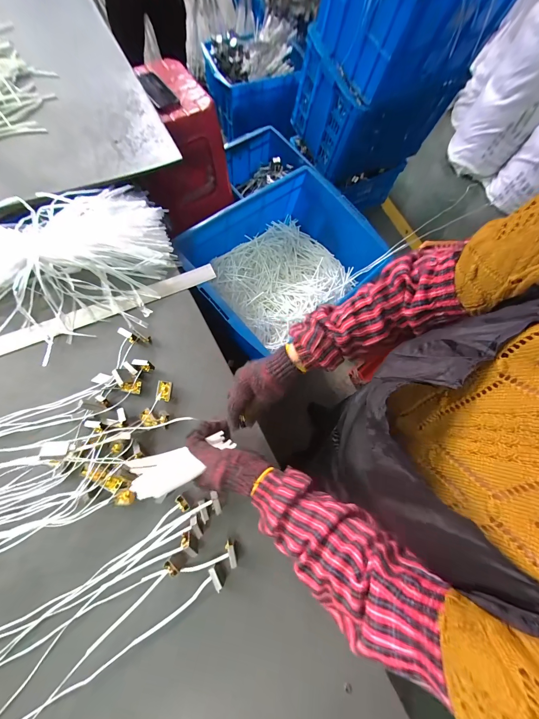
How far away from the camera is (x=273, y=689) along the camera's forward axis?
0.570 meters

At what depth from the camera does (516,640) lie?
0.533ft

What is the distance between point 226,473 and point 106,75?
3.538 ft

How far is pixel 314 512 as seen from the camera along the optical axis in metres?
0.340

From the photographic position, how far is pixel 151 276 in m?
0.592

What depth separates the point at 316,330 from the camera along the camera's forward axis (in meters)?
0.383

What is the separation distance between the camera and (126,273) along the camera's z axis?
580mm

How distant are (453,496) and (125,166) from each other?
84.9 cm

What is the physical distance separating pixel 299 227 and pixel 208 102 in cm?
48.3

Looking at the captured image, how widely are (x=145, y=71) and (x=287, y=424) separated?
55.97 inches

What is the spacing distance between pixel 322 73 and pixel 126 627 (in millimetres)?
1880

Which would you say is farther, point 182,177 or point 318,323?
point 182,177

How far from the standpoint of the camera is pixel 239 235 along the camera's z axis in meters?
0.914

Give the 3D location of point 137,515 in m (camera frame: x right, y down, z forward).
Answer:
(-0.228, 0.270, 0.471)

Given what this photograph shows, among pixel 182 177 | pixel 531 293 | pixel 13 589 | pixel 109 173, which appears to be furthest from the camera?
pixel 182 177

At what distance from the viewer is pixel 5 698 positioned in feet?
1.269

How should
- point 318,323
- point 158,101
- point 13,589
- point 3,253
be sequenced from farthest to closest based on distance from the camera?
point 158,101
point 3,253
point 13,589
point 318,323

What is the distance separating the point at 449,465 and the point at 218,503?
0.363 metres

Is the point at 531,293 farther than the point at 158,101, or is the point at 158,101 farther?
the point at 158,101

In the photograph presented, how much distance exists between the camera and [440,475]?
21.9cm

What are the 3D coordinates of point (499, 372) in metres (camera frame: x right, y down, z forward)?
(0.174, 0.010, 0.206)

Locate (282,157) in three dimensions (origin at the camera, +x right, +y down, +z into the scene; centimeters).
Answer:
(7.0, -107.0, 144.3)

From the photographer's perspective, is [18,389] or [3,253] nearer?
[18,389]
